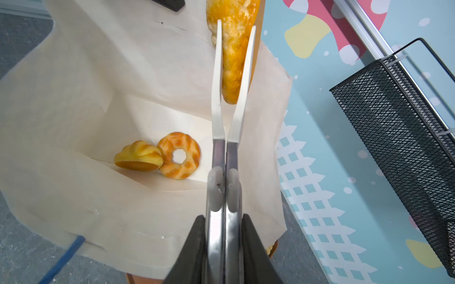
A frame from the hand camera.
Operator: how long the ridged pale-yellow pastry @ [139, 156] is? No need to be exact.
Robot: about 3 inches
